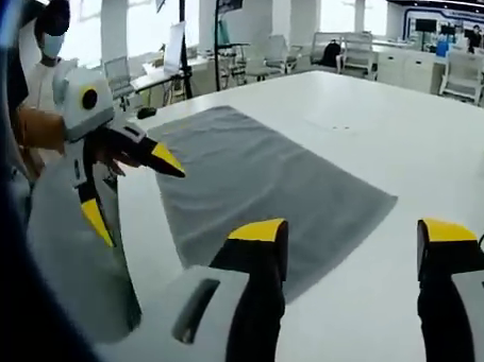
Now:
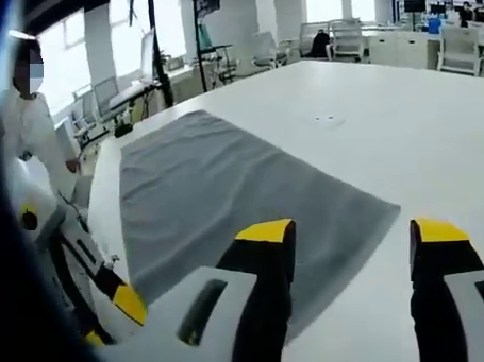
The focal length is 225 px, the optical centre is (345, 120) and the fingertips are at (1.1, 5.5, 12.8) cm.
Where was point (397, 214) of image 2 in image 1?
[395, 202]
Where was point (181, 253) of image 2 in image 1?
[227, 222]
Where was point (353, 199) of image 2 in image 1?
[363, 189]
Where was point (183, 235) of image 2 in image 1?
[227, 208]
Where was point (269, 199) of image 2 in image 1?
[301, 185]
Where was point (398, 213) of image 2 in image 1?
[395, 202]
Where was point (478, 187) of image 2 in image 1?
[455, 191]
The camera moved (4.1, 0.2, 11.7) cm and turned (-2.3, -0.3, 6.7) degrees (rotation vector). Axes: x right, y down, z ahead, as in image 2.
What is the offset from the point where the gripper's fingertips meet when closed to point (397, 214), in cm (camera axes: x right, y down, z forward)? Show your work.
In image 1: (395, 202)
Lens distortion: small
With the camera's turn undone = (395, 202) rotated by (2.3, 0.3, -6.7) degrees = (404, 186)
Shift in y = 186 - 214 = -28 px
Pixels from centre = 186 - 120 = 66 px
Depth = (focal length × move down - pixels from centre × move ahead) / shift = (225 × 0.2 - 66 × 11.7) / (-28) = (45 - 772.2) / (-28) = -727.2 / (-28) = 26.0 cm
Right of the camera ≈ 6.5 cm
Down from the camera ≈ 11.8 cm
Offset = (right, down, depth) - fingertips = (6.5, 11.8, 26.0) - (1.1, 5.5, 12.8) = (5.4, 6.3, 13.2) cm
Would closing now pinch that exact spot? no
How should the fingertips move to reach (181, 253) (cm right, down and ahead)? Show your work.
In image 1: (227, 222)
Lens distortion: too large to triangulate
Estimated depth ≈ 18.7 cm
Right of the camera ≈ -20.6 cm
Down from the camera ≈ 16.7 cm
Offset = (right, down, depth) - fingertips = (-20.6, 16.7, 18.7) - (1.1, 5.5, 12.8) = (-21.7, 11.2, 5.9) cm
Would closing now pinch that exact spot? no
